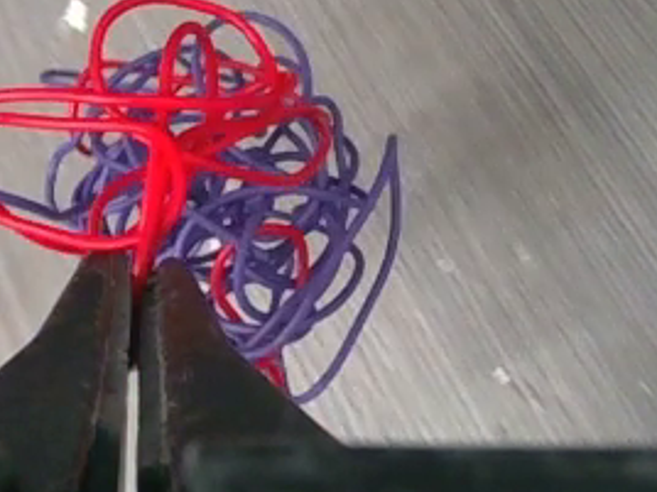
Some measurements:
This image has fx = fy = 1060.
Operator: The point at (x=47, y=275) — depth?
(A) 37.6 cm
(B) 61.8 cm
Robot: A
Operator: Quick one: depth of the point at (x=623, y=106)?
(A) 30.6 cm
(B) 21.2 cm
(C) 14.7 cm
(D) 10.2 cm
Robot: A
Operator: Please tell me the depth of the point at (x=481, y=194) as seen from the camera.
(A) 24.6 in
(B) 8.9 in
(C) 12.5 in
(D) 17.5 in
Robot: C
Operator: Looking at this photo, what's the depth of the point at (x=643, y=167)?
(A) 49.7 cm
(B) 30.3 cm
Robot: B
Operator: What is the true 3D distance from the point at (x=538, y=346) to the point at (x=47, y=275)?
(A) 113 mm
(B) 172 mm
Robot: B
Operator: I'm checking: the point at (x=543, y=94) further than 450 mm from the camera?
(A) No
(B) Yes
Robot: A
